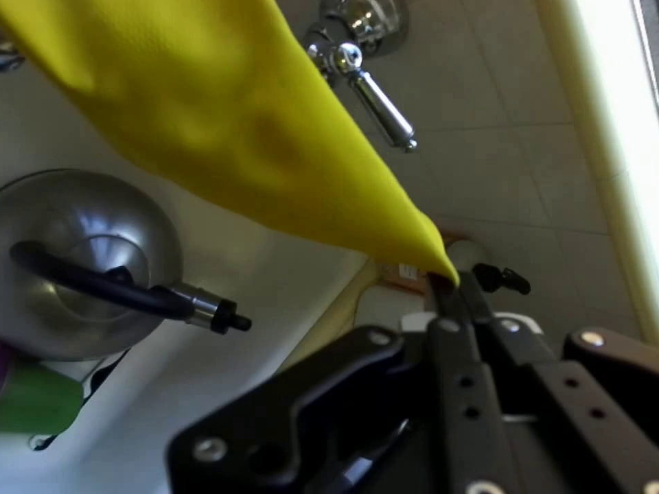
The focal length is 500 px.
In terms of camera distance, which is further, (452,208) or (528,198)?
(452,208)

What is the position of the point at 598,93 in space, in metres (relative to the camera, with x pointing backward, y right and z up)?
(-0.312, 0.172, 0.098)

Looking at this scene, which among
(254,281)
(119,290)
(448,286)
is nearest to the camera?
(448,286)

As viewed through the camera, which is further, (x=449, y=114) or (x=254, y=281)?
(x=254, y=281)

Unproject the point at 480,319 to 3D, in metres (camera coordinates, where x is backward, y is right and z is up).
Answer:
(-0.133, 0.041, -0.019)

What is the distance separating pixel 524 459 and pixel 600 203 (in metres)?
0.34

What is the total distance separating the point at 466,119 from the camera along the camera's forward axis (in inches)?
15.51

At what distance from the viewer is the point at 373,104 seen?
305 millimetres

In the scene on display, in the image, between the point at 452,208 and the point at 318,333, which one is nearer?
the point at 452,208

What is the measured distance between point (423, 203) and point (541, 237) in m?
0.13

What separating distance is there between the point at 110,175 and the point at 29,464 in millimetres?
322

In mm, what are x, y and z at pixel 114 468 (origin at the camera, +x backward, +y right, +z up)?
(-540, -224, -232)

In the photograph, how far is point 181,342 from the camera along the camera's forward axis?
0.63m

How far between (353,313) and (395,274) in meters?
0.07

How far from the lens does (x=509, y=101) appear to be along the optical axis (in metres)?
0.35

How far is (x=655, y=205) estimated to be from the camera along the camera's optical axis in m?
0.39

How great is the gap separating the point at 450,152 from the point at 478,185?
40mm

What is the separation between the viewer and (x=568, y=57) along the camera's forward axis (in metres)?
0.30

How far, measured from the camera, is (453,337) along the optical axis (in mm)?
119

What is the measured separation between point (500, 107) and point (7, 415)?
514mm

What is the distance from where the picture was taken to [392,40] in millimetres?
369

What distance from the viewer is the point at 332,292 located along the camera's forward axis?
578 mm

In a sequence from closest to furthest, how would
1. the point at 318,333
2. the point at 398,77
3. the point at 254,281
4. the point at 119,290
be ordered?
the point at 119,290, the point at 398,77, the point at 318,333, the point at 254,281
